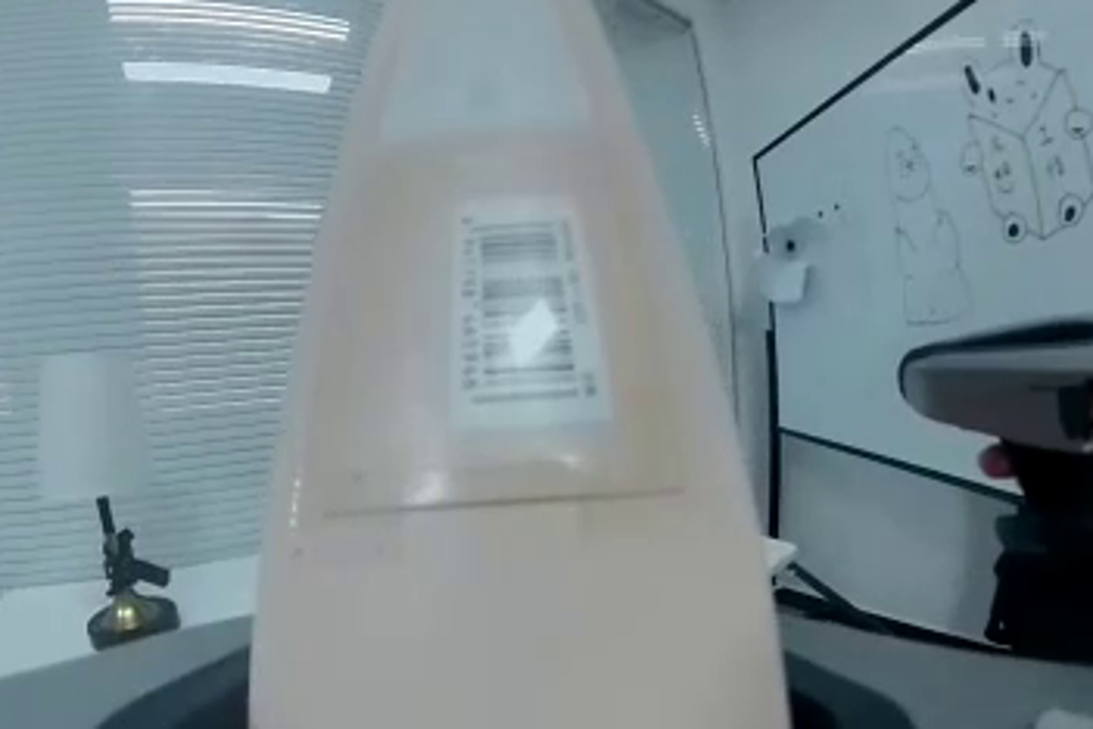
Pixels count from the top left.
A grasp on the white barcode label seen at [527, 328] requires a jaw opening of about 2.8 cm.
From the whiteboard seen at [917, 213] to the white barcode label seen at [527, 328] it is 106.7 cm.
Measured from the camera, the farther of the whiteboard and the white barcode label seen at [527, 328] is the whiteboard.
